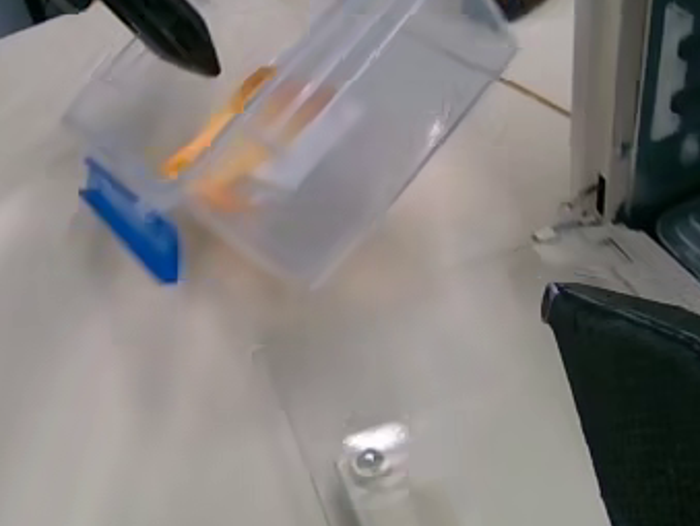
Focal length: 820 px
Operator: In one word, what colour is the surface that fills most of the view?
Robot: White
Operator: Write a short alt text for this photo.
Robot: A clear plastic container with orange items inside is tilted above a pale surface, seen from a gripper's camera.
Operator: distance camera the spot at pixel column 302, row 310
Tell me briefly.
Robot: I'd estimate 370 millimeters.
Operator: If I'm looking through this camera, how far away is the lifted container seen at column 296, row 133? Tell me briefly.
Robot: The lifted container seen at column 296, row 133 sits about 313 millimeters away.
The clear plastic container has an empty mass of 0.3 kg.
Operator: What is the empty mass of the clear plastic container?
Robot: The clear plastic container has an empty mass of 0.3 kg.
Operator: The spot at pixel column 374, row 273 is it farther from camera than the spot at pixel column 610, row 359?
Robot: yes
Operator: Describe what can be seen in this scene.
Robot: A clear plastic container with a blue piece at one end is tilted over a pale surface, and blurry orange items show through its sides. Dark gripper fingers appear at the top left and lower right. Part of a pale-framed object with a dark interior is at the right edge, and a clear piece with a shiny round fastener is near the bottom.
